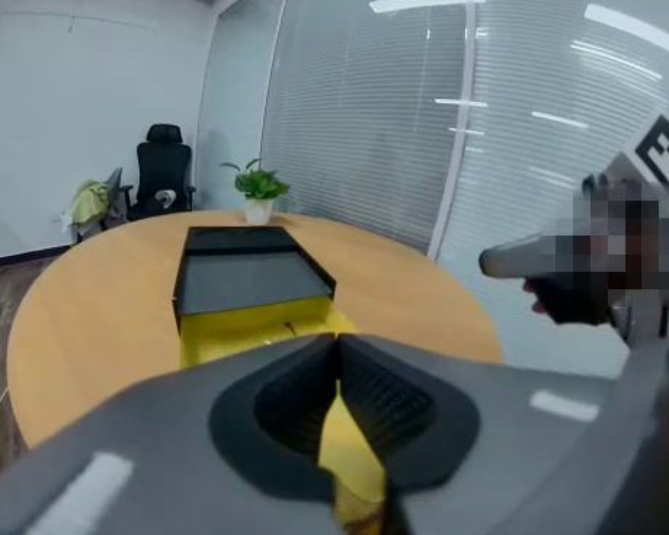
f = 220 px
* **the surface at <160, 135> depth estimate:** 1.479 metres
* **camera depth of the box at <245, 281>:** 0.304 metres
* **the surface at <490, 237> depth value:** 0.683 metres
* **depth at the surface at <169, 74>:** 1.287 metres
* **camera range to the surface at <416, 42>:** 0.553 metres
